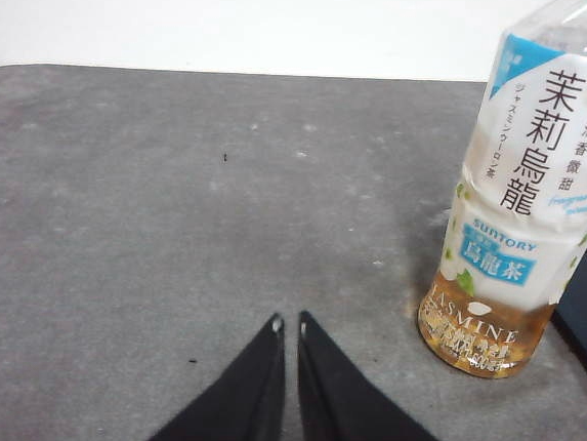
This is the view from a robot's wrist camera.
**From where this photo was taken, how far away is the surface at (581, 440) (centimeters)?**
22.9 cm

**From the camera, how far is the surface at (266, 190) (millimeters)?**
414 mm

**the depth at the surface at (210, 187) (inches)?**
16.3 in

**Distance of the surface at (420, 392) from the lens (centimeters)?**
24.8 cm

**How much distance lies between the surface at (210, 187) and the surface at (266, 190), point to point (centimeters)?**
5.0 cm

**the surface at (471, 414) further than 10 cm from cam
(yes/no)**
yes

